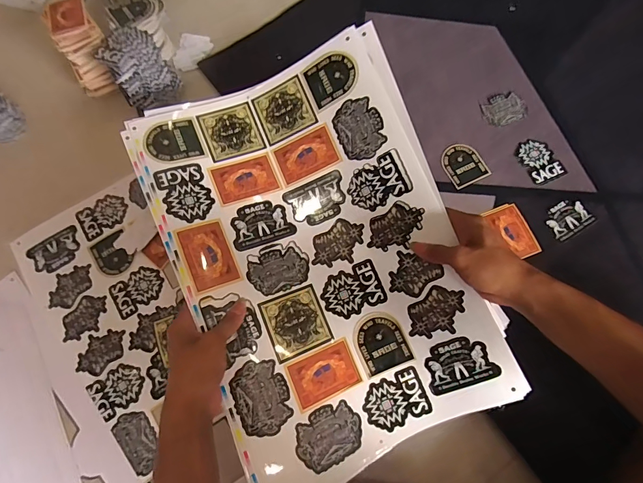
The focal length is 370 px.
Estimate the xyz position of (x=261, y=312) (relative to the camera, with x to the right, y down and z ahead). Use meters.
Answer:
(-0.071, 0.083, 0.432)

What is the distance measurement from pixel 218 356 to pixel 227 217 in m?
0.170

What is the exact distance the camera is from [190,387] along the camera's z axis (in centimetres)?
34.7

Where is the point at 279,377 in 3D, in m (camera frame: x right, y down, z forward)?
(-0.048, 0.154, 0.419)

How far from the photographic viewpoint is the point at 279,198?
0.483 m

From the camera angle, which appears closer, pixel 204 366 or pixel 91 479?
pixel 204 366

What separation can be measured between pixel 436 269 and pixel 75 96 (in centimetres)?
68.3

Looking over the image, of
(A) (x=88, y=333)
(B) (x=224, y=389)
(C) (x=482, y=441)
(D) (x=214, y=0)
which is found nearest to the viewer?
(B) (x=224, y=389)

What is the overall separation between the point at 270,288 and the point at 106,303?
269mm

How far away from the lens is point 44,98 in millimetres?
650

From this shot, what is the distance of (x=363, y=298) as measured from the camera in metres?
0.462

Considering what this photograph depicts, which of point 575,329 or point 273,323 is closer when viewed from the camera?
point 575,329

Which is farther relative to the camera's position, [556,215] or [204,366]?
[556,215]

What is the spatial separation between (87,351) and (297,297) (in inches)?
12.48

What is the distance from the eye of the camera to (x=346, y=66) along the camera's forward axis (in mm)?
468

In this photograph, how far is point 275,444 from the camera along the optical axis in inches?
15.55

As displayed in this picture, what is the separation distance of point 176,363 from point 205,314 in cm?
6.5

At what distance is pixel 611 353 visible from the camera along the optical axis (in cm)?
32.7

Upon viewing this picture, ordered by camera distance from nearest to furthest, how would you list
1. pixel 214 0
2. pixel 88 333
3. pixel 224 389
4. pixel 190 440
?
1. pixel 190 440
2. pixel 224 389
3. pixel 88 333
4. pixel 214 0

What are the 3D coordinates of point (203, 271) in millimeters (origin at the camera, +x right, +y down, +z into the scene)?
(-135, 34, 425)

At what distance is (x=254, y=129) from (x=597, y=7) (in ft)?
1.901

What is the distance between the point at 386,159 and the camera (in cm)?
45.1

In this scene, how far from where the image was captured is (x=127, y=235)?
1.843 feet
